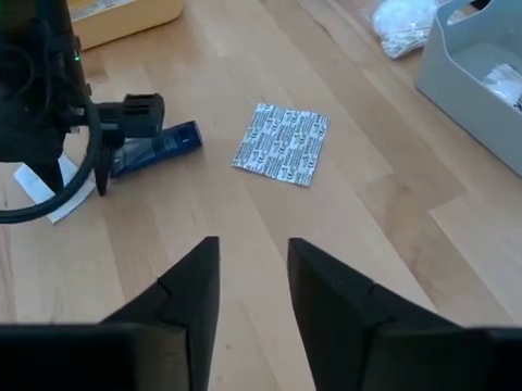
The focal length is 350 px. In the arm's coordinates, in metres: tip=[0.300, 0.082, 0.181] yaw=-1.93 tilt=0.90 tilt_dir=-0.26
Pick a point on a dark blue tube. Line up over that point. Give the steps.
Dark blue tube: at (156, 146)
Going straight down, the gripper lands at: (268, 344)
Gap right in the picture ≈ -0.105 m
Gap up in the picture ≈ 0.188 m
Picture right, in the arm's axes = (cos(yaw), sin(yaw)) = (cos(-1.93), sin(-1.93)) = (-0.352, -0.936)
Picture up, in the arm's axes = (-sin(yaw), cos(yaw)) = (0.936, -0.352)
Move = gap right · picture right + gap up · picture up = -0.105 · (-0.352, -0.936) + 0.188 · (0.936, -0.352) = (0.213, 0.032) m
New position = tip + move = (0.300, 0.082) + (0.213, 0.032) = (0.513, 0.114) m
Distance to move = √(0.213² + 0.032²) = 0.215 m
Lined up to begin with (within 0.02 m)? 0.215 ≥ 0.02, so no
